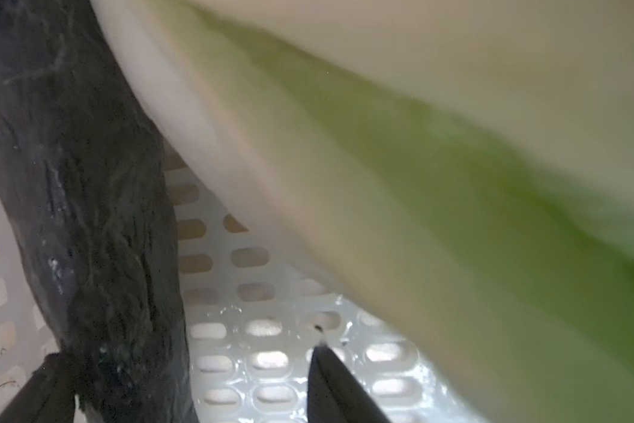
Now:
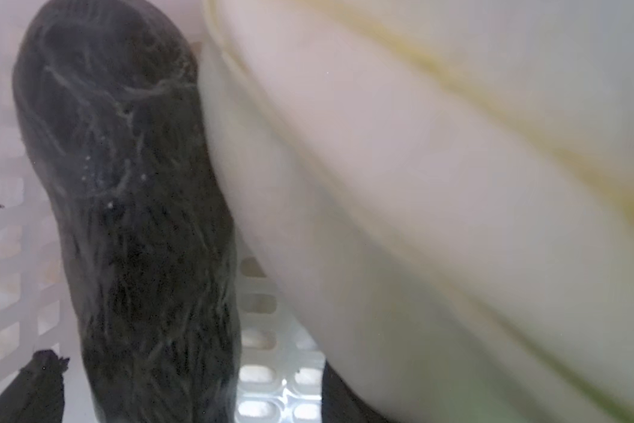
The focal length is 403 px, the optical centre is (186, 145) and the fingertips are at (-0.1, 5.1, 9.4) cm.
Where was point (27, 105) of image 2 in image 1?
out of view
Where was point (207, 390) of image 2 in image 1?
[156, 258]
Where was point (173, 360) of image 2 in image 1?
[123, 232]
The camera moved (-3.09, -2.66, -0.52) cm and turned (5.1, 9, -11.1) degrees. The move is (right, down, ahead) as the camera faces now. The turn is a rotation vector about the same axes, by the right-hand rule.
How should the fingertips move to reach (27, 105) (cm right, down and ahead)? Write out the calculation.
In image 1: out of view, so can't triangulate
Depth by eye ≈ 8.3 cm
Right of the camera = (x − centre x) × depth / focal length = (27 − 186) × 8.3 / 403 = -3.3 cm
Down from the camera = (y − centre y) × depth / focal length = (105 − 145) × 8.3 / 403 = -0.8 cm
From the fingertips = (right, down, depth) − fingertips = (-3.3, -0.8, 8.3) − (-0.1, 5.1, 9.4) = (-3.2, -5.9, -1.1) cm
Between the fingers? no
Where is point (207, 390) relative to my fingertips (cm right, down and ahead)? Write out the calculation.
In image 1: (156, 258)
Lens distortion: small
Without the rotation = (156, 258) rotated by (-5.1, -9, 11.1) degrees = (63, 287)
Disparity in x = 63 − 207 = -144 px
Pixels from centre = 63 − 186 = -123 px
Depth = (focal length × move right − pixels from centre × move ahead) / disparity = (403 × (-3.09) − (-123) × (-0.52)) / (-144) = (-1245.27 − 63.96) / (-144) = -1309.23 / (-144) = 9.1 cm
Right of the camera ≈ 0.5 cm
Down from the camera ≈ 5.2 cm
From the fingertips = (right, down, depth) − fingertips = (0.5, 5.2, 9.1) − (-0.1, 5.1, 9.4) = (0.6, 0.1, -0.3) cm
Between the fingers? yes
